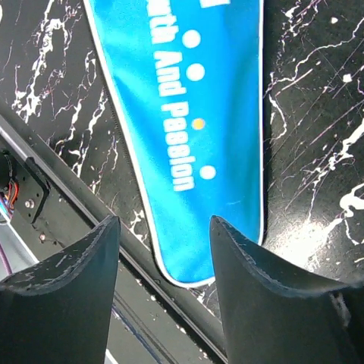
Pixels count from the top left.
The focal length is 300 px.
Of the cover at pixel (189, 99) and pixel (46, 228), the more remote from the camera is pixel (46, 228).
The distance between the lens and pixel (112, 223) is 13 cm.
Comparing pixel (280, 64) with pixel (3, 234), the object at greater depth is pixel (3, 234).
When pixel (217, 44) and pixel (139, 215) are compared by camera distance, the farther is pixel (139, 215).
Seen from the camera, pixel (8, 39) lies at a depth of 45 cm.
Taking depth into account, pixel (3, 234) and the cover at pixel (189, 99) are 44 cm apart.
